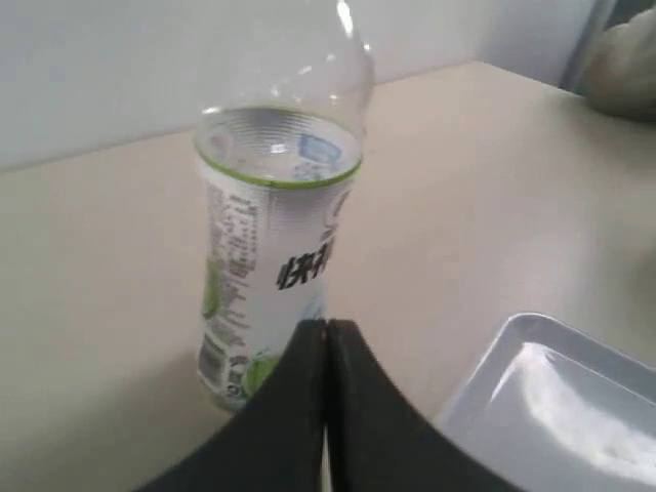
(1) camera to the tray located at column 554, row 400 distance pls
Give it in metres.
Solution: 0.293 metres
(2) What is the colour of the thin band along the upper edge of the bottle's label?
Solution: The thin band is green.
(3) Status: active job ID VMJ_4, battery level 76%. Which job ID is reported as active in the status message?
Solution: The active job ID is VMJ_4.
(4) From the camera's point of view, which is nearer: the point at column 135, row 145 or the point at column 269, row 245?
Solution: The point at column 269, row 245
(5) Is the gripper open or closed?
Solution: The gripper is closed.
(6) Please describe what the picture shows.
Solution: The picture shows a clear bottle with a printed label standing on a light-coloured table, with a silver-grey tray to the right, dark gripper jaws in the foreground and a blurred object in the far corner.
